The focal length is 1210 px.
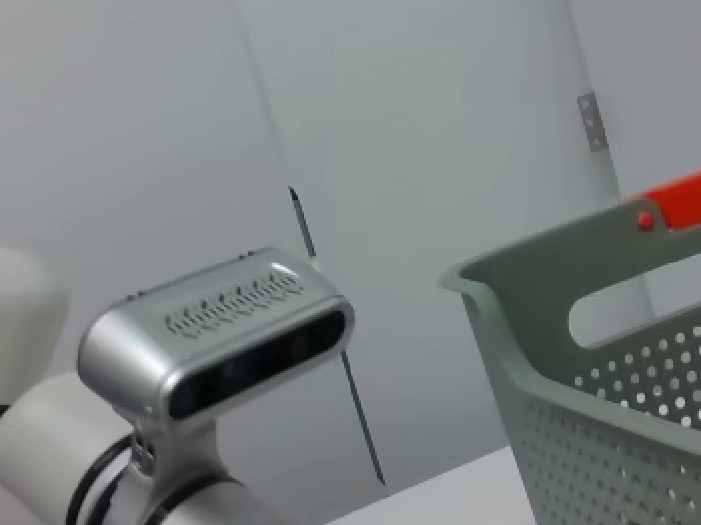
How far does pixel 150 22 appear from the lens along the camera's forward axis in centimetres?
91.8

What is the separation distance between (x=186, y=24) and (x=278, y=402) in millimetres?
305

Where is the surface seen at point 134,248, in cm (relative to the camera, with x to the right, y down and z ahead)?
(-16.7, -1.1, 93.8)

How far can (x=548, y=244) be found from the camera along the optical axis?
0.594 meters

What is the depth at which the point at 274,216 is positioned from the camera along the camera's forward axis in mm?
949

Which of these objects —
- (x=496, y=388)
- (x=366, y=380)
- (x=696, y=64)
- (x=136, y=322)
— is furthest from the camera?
(x=366, y=380)

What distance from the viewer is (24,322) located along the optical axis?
0.549 meters

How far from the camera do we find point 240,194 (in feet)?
3.097

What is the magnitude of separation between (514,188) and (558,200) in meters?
0.037

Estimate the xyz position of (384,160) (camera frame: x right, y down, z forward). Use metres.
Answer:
(0.027, -0.081, 0.954)

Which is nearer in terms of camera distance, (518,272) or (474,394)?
(518,272)

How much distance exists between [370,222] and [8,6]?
0.321 meters

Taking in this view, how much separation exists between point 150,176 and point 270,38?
14.2 centimetres

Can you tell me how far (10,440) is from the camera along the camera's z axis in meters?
0.513

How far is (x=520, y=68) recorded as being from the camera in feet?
3.129

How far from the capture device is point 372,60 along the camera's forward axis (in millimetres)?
942

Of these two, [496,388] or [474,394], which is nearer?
[496,388]

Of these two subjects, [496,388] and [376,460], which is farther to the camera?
[376,460]

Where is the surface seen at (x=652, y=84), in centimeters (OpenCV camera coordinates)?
(21.4, -12.7, 85.9)

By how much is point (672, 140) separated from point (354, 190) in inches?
9.72

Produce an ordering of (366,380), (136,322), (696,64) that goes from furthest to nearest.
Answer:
(366,380), (696,64), (136,322)

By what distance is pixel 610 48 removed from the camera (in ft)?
2.931

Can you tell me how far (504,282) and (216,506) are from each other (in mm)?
190
